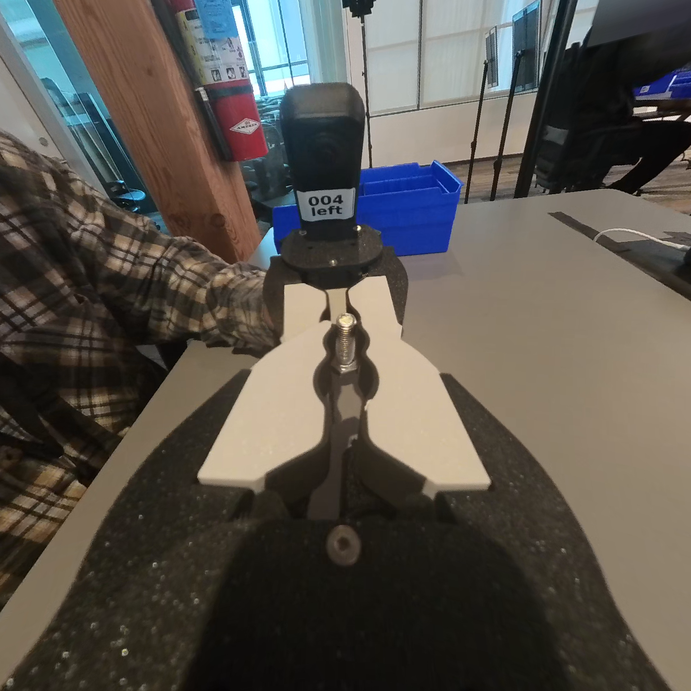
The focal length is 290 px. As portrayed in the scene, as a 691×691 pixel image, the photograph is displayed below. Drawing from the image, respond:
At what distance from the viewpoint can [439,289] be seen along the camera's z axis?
39.6 cm

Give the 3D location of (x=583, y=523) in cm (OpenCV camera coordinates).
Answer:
(14.3, 10.7, 17.5)

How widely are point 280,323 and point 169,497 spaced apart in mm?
118

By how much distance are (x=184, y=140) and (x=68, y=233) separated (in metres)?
0.43

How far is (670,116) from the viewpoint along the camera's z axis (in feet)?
5.67

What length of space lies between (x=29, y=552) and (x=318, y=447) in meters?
0.34

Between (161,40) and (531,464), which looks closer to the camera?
(531,464)

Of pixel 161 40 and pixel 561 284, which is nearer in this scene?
pixel 561 284

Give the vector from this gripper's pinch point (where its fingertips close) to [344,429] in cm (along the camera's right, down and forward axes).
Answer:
(-0.1, 8.0, 10.2)

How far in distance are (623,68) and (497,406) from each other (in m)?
2.32

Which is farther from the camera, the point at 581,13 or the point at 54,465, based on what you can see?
the point at 581,13

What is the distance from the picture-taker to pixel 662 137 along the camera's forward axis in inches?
64.41

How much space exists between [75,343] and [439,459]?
0.38 m

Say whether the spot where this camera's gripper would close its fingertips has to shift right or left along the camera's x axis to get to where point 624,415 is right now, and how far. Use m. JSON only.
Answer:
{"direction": "right", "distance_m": 0.216}

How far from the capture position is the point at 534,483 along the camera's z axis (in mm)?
64

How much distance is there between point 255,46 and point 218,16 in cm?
437.7

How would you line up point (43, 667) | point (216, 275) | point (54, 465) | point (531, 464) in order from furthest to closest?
point (216, 275) → point (54, 465) → point (531, 464) → point (43, 667)

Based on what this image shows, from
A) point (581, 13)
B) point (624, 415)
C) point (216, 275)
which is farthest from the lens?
point (581, 13)

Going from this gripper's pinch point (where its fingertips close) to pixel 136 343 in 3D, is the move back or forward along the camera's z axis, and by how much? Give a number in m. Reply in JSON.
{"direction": "forward", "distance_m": 0.281}

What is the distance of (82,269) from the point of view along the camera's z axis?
1.064 feet

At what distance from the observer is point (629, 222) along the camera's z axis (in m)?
0.48

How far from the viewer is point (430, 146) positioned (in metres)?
4.29

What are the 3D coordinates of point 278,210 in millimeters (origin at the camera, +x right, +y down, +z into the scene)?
(-101, -204, 438)

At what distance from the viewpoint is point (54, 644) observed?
4.1cm

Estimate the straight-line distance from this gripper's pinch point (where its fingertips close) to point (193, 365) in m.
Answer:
0.26

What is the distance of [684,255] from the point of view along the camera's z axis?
38.4 centimetres

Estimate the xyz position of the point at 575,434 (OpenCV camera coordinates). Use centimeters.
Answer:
(17.3, 6.7, 21.8)
